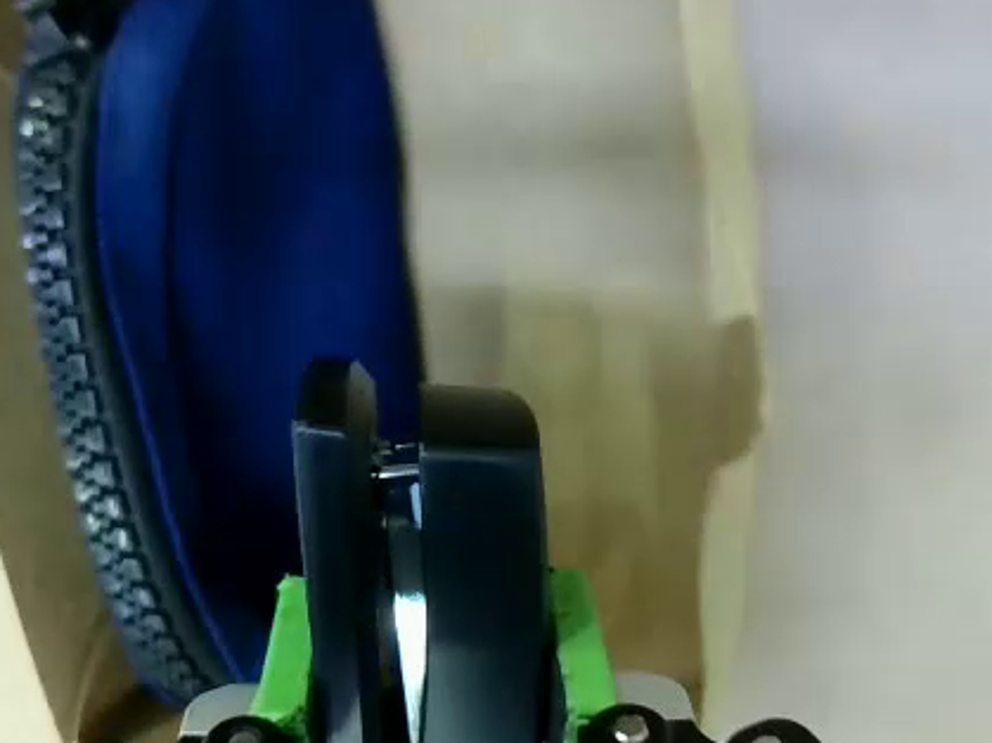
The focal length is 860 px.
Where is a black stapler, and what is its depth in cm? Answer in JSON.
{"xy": [446, 521], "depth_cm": 13.2}
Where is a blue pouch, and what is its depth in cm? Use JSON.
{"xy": [249, 233], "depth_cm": 19.5}
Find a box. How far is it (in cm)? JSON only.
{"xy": [709, 143], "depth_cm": 20.2}
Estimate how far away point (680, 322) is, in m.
0.219
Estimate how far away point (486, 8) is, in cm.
21.0
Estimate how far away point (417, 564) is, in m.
0.139
